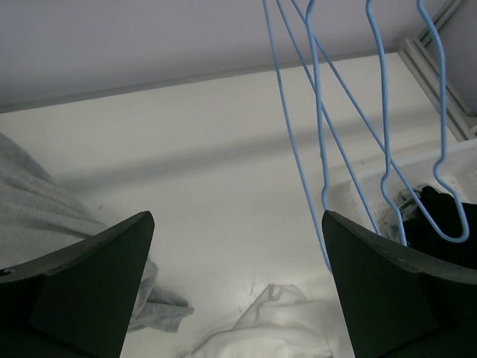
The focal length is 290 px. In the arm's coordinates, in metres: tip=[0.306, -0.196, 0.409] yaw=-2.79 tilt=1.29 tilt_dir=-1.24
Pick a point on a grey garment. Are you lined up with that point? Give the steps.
Grey garment: pixel (43, 220)
Going straight down, the gripper lands at: (223, 283)
Error right in the image ≈ -0.212 m
Error up in the image ≈ 0.050 m
Image right, in the arm's axes = (cos(yaw), sin(yaw)) = (cos(-2.79), sin(-2.79)) = (-0.939, -0.344)
Image up, in the arm's axes = (-sin(yaw), cos(yaw)) = (0.344, -0.939)
Move = error right × image right + error up × image up = -0.212 × (-0.939, -0.344) + 0.050 × (0.344, -0.939) = (0.216, 0.026) m
Target = tip + move = (0.306, -0.196) + (0.216, 0.026) = (0.522, -0.170) m
Length of the move = √(0.216² + 0.026²) = 0.218 m
Lined up (within 0.02 m)? 0.218 ≥ 0.02, so no
